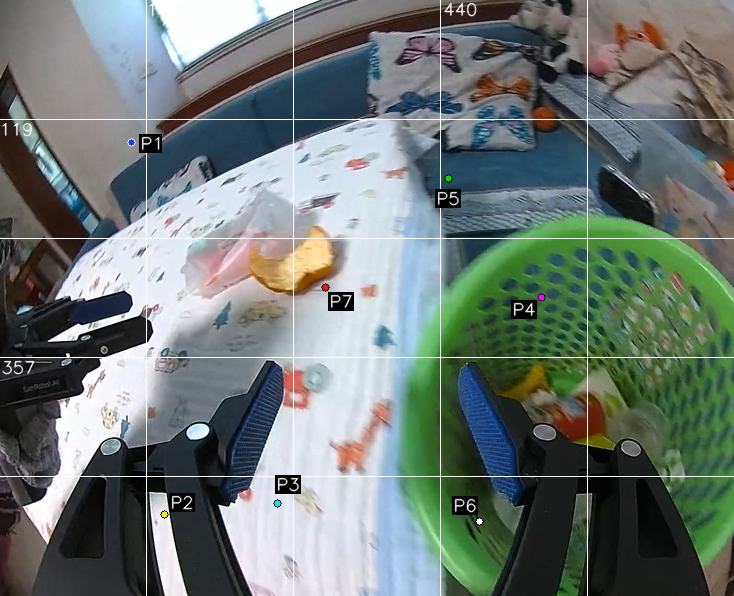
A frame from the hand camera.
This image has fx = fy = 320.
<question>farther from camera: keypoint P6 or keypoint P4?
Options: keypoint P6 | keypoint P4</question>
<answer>keypoint P4</answer>
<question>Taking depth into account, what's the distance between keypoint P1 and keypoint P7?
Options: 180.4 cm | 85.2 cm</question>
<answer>180.4 cm</answer>
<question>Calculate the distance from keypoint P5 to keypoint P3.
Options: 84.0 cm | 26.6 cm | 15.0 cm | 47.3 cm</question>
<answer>84.0 cm</answer>
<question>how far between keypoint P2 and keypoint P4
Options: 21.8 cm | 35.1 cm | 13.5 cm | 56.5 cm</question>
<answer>35.1 cm</answer>
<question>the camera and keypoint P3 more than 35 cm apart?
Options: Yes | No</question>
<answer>No</answer>
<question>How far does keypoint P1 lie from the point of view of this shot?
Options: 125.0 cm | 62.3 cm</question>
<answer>125.0 cm</answer>
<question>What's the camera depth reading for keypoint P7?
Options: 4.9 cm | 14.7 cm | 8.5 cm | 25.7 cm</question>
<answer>25.7 cm</answer>
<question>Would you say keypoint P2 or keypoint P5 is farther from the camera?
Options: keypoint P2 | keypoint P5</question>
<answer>keypoint P5</answer>
